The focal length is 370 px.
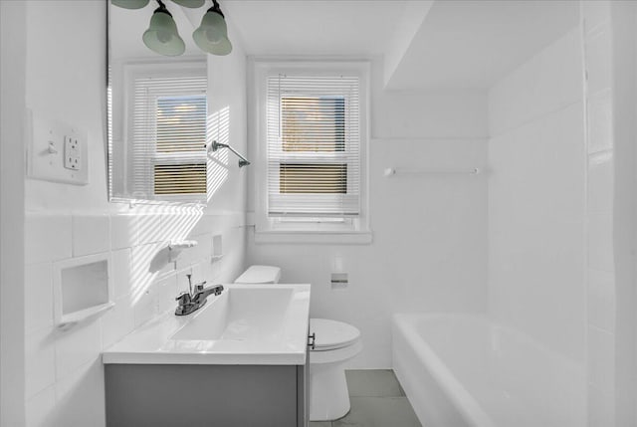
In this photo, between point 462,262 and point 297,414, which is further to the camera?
point 462,262

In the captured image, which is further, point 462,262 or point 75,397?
point 462,262

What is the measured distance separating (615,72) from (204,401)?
1.21m

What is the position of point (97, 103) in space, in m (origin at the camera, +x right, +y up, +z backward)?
(-0.54, 0.27, -0.91)

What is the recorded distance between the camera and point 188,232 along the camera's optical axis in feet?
4.77

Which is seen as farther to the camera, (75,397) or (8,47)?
(75,397)

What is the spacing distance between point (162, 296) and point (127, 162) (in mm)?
472

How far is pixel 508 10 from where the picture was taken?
1602 millimetres

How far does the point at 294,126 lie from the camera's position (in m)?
2.68

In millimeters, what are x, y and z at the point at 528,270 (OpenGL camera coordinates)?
(1250, -339, -2209)

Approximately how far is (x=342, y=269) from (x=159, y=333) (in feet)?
5.55

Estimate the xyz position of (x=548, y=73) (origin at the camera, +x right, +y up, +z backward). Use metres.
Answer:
(1.23, 0.75, -1.97)

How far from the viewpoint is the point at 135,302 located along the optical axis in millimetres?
1072

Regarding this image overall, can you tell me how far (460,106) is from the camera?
2.62 meters

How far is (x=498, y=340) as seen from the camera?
2.38 meters

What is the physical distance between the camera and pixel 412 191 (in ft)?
8.61

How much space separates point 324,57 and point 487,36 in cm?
116

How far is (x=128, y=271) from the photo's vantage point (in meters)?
1.03

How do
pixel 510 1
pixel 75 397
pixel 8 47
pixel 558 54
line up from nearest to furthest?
pixel 8 47, pixel 75 397, pixel 510 1, pixel 558 54

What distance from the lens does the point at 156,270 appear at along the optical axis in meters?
1.20

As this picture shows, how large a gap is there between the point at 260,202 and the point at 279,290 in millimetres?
1055

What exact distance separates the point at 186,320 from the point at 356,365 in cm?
175

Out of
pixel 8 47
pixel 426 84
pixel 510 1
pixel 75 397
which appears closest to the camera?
pixel 8 47
